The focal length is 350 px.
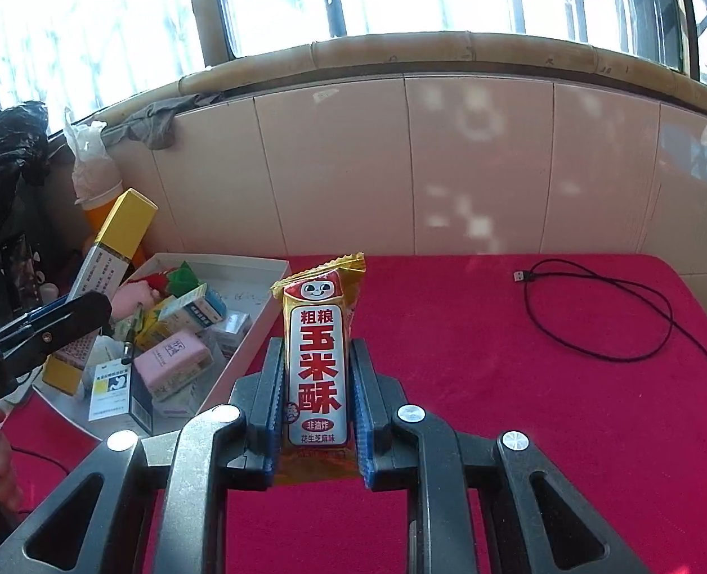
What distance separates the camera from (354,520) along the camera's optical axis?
0.22m

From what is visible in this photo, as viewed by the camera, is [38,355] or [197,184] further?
[197,184]

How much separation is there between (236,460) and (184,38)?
730 millimetres

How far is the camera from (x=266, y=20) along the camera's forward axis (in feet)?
1.51

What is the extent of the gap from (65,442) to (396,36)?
0.65 m

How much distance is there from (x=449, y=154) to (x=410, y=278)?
0.563ft

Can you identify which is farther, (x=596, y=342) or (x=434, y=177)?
(x=434, y=177)

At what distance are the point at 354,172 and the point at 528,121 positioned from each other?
0.25 meters

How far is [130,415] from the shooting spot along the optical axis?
25.7 centimetres

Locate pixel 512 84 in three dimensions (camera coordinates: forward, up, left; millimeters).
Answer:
(343, 243, -204)

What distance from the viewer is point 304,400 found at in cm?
9.9

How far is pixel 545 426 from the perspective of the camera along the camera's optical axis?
0.26 meters

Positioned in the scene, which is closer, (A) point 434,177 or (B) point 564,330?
(B) point 564,330

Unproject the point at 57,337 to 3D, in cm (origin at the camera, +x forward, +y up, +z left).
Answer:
(11.7, -2.6, 13.6)

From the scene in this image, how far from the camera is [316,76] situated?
0.40 m

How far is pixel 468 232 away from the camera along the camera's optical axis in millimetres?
474

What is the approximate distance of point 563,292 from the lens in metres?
0.40

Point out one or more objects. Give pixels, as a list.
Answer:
- black cable [600, 315]
